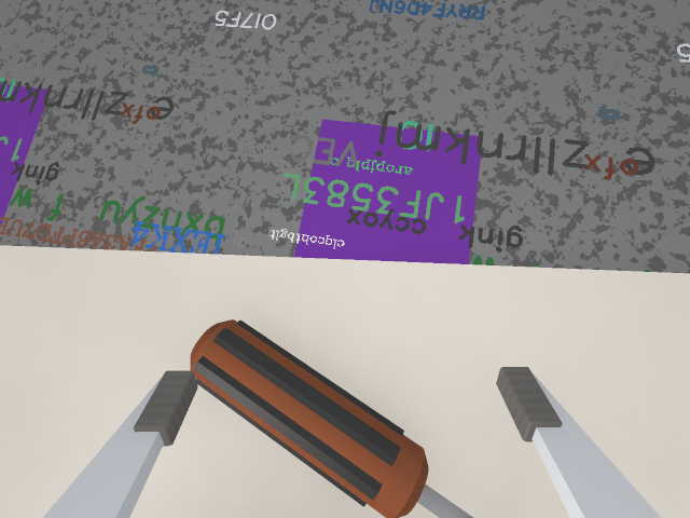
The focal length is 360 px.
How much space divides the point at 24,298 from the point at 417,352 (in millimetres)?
145

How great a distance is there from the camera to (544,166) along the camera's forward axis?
0.129m

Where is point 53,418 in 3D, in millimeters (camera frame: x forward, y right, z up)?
(124, -100, -55)

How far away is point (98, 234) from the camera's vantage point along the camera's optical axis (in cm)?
14.0

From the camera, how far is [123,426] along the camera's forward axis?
8.4 cm

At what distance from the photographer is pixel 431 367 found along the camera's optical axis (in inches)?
4.56

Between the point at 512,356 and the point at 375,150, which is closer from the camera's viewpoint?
the point at 512,356

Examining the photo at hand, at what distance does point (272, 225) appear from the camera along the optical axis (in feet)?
0.439

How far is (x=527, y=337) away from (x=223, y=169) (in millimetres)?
124

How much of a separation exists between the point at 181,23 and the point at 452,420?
0.190 metres

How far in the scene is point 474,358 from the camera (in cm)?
11.5

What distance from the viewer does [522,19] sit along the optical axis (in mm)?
141

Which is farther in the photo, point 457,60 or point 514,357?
point 457,60

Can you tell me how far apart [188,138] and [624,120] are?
0.537 feet

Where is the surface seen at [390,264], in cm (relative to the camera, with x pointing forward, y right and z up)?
(12.4, 1.6, -0.2)

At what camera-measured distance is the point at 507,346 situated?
11.5 centimetres

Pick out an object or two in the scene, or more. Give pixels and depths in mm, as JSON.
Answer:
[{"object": "screwdriver", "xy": [316, 421], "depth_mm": 96}]

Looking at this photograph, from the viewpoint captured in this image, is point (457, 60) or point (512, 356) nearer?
point (512, 356)
